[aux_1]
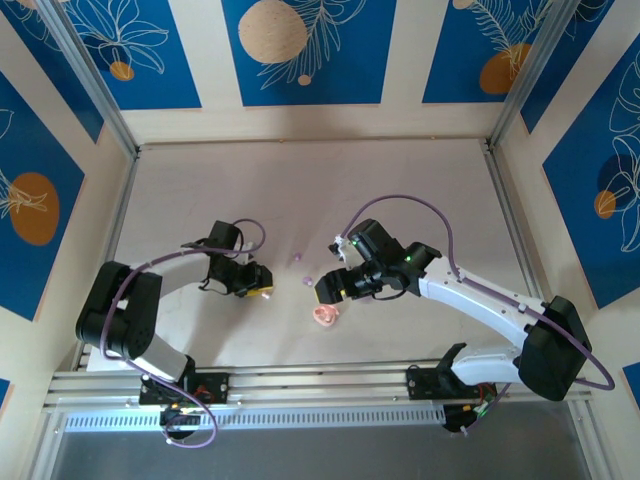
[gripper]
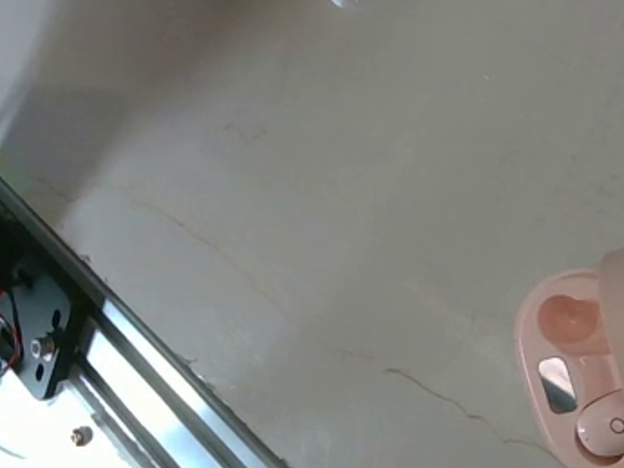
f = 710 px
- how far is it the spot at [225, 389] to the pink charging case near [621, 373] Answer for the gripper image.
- 19.2 cm
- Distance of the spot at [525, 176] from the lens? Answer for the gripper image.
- 21.5 cm
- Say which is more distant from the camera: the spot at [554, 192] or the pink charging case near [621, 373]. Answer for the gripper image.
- The spot at [554, 192]
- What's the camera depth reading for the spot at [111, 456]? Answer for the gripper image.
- 36.0 cm
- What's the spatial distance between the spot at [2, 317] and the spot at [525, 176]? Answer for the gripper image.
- 30.7 cm
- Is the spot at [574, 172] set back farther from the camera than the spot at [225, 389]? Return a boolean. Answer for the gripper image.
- False
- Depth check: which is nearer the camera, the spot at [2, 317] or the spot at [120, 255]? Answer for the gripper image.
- The spot at [120, 255]
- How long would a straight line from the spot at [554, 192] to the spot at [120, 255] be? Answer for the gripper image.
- 21.6 cm
